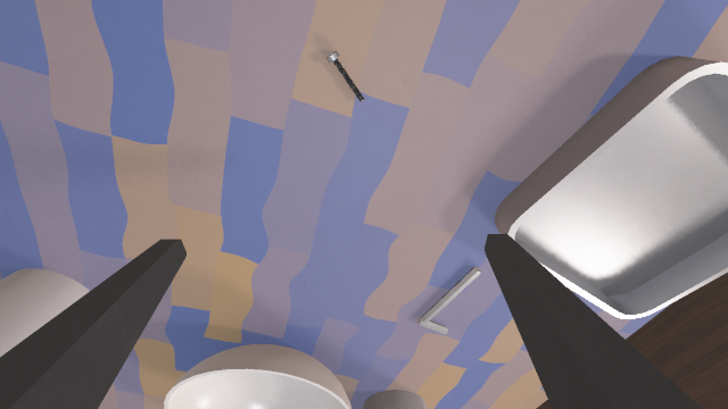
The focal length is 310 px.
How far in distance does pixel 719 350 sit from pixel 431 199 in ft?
1.97

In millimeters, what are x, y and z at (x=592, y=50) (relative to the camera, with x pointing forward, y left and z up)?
(141, -104, 70)

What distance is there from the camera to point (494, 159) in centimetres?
17.0

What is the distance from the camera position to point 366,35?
0.453ft

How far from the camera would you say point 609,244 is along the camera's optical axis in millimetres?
198

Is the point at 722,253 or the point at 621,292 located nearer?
the point at 722,253

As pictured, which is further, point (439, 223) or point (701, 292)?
point (701, 292)

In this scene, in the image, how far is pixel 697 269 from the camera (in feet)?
0.65

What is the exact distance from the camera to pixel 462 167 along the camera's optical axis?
6.80 inches

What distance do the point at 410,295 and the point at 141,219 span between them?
0.611 feet

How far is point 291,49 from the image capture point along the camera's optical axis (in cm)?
14.1

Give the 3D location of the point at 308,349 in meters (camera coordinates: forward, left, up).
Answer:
(0.265, 0.048, -0.125)

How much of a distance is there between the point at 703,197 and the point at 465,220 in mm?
135

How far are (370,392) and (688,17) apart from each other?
344 millimetres

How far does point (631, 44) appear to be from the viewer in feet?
0.46

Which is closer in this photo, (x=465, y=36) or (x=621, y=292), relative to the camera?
(x=465, y=36)

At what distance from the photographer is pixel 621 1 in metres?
0.13
